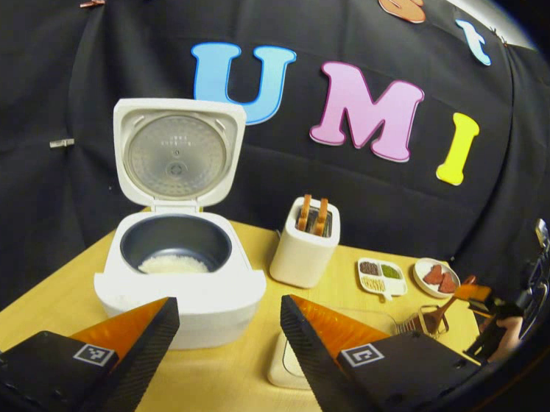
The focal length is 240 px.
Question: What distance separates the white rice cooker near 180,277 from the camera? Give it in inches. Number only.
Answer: 10.1

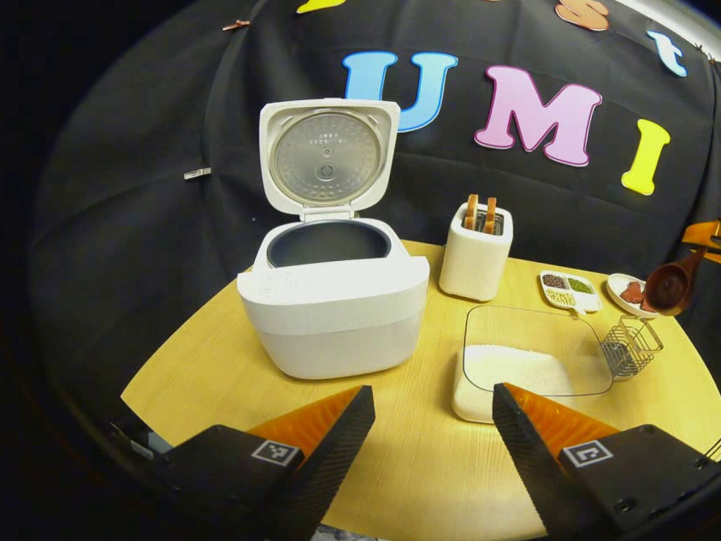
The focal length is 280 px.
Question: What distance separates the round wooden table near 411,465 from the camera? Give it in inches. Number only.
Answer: 9.6

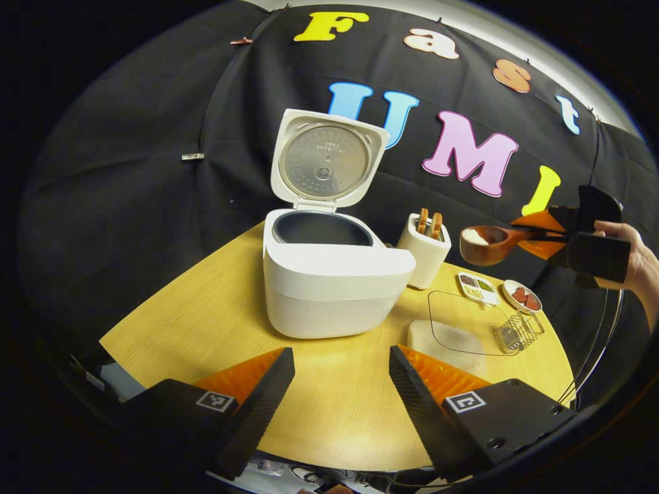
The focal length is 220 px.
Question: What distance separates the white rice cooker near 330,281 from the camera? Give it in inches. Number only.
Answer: 10.2

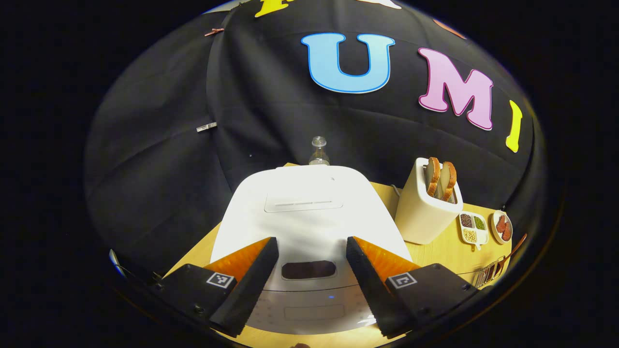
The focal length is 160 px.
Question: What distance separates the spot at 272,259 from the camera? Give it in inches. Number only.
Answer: 5.1

